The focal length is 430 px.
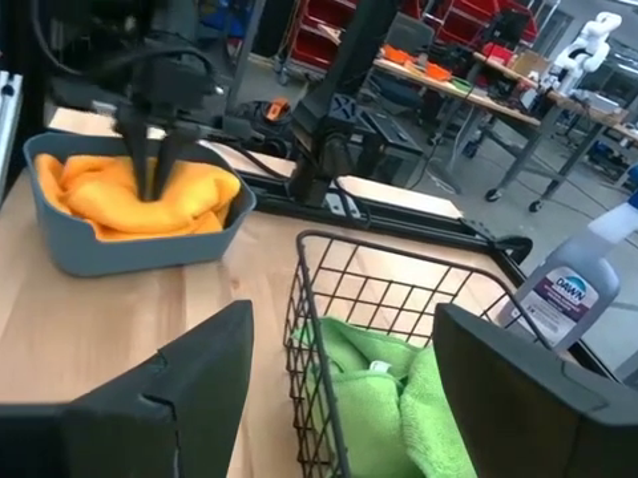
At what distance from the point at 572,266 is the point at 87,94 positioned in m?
0.564

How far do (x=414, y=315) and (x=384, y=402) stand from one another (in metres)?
0.268

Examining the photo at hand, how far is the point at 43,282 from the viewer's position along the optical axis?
1.196 feet

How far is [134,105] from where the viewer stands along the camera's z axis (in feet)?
1.215

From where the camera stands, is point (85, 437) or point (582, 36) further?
point (582, 36)

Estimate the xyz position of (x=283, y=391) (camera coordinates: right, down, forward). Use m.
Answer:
(-0.031, 0.133, 0.374)

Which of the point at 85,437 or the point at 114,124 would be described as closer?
the point at 85,437

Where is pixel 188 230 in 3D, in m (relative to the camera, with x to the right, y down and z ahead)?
(-0.131, -0.008, 0.424)

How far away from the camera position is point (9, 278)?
1.163ft

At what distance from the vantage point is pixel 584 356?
59.3 centimetres

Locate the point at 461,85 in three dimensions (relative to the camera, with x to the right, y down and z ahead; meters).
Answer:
(1.042, -1.122, 3.170)

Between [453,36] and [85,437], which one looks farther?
[453,36]

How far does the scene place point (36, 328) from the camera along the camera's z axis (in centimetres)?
32.9

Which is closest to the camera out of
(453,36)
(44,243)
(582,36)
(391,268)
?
(44,243)

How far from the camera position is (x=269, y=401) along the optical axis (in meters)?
0.360

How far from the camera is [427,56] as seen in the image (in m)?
3.227

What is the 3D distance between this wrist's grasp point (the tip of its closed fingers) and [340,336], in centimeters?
24.3

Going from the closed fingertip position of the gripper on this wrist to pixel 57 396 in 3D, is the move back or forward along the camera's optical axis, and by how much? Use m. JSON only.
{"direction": "forward", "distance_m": 0.185}

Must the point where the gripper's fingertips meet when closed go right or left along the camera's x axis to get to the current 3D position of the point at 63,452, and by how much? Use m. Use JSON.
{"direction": "left", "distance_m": 0.028}

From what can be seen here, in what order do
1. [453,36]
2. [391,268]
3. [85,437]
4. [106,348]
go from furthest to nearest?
[453,36]
[391,268]
[106,348]
[85,437]

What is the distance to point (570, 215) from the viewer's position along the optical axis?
4006 millimetres

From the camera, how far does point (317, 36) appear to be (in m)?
3.685

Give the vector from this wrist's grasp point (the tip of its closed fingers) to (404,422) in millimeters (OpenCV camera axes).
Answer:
(46, 96, 160)

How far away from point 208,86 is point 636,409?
1.220ft

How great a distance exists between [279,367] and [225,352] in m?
0.330

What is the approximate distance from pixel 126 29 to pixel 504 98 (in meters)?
3.480
